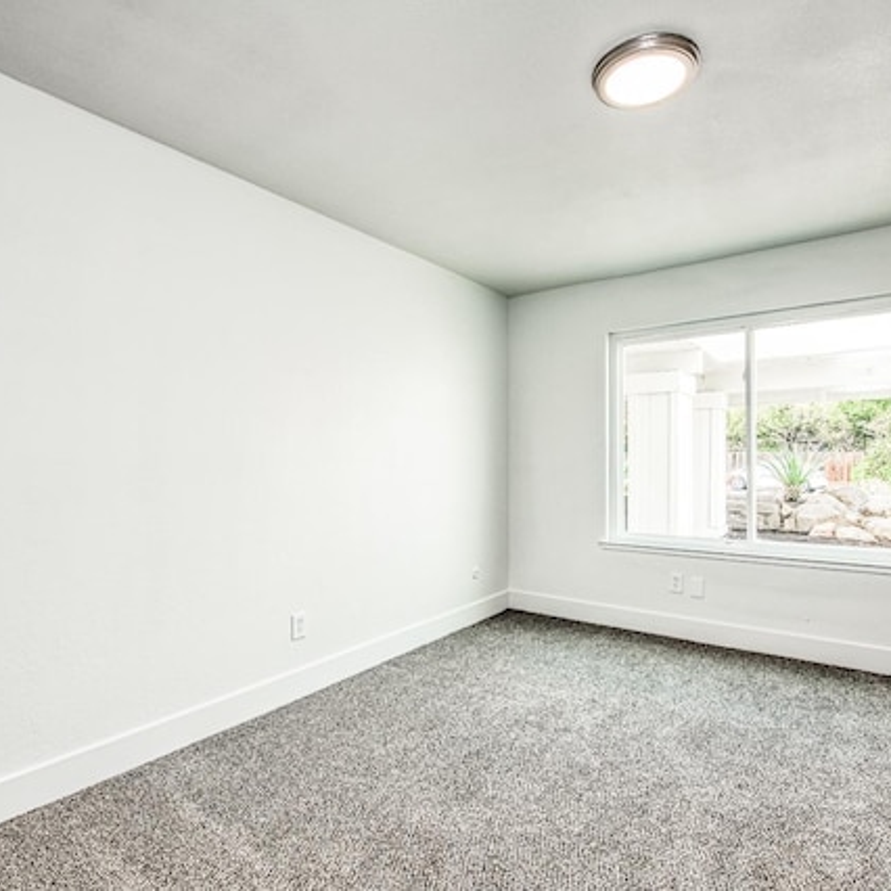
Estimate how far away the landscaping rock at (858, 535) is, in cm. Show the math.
Opposite edges: (834, 533), (878, 541)
Actual span ≈ 24.9 cm
Apparent span = √((878 - 834)² + (541 - 533)²) = 45 px
Focal length ≈ 600 px
Depth = focal length × actual span / apparent span = 600 × 24.9 / 45 = 332.0 cm
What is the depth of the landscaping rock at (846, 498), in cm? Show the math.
Opposite edges: (829, 485), (864, 508)
Actual span ≈ 23.8 cm
Apparent span = √((864 - 829)² + (508 - 485)²) = 42 px
Depth = focal length × actual span / apparent span = 600 × 23.8 / 42 = 340.0 cm
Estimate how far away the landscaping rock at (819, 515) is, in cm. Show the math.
Opposite edges: (792, 512), (846, 512)
Actual span ≈ 31.6 cm
Apparent span = 846 - 792 = 54 px
Depth = focal length × actual span / apparent span = 600 × 31.6 / 54 = 351.1 cm
